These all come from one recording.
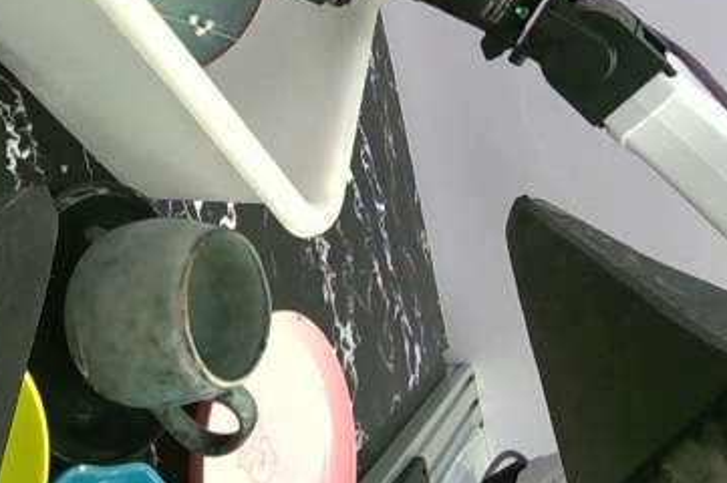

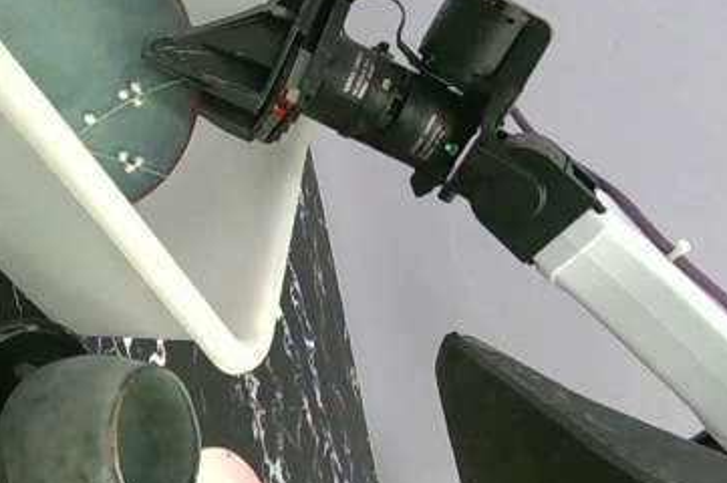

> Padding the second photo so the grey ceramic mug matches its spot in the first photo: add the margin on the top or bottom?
bottom
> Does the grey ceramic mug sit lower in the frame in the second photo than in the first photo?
yes
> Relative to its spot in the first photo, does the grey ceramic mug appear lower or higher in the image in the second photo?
lower
